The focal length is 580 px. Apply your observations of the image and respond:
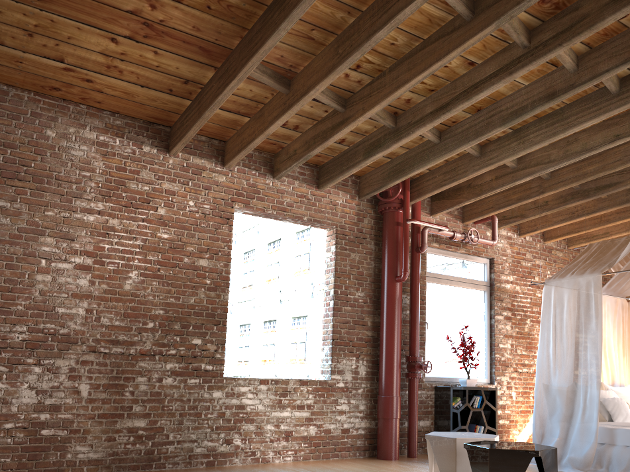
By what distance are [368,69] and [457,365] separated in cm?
438

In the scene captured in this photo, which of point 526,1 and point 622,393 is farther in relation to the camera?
point 622,393

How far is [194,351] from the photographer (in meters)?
5.83

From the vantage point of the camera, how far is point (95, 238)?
557 cm

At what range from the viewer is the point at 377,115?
18.3ft

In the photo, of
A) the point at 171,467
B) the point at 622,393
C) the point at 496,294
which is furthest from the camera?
the point at 496,294

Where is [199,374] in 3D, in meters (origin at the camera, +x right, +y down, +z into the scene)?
(-1.14, 1.38, 5.80)

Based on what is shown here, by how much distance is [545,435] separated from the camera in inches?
248

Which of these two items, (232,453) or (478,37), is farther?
(232,453)

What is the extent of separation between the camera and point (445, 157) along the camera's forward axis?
6.01 m

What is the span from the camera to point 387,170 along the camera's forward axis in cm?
680

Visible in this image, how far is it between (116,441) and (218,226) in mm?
2316

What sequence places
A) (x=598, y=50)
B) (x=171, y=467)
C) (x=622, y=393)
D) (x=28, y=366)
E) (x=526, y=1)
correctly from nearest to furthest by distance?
1. (x=526, y=1)
2. (x=598, y=50)
3. (x=28, y=366)
4. (x=171, y=467)
5. (x=622, y=393)

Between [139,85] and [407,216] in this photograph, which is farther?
[407,216]

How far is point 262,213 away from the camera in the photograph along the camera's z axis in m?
6.60

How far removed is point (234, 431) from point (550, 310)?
3.79 metres

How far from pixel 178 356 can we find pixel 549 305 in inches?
164

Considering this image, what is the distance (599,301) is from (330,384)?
309cm

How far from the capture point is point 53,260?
535 centimetres

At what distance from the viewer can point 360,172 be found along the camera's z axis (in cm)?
715

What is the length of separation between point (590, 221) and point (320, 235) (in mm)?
20680

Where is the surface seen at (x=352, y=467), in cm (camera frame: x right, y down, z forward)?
(40, 239, 586)

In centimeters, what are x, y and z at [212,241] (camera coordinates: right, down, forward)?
(-106, 6, 615)
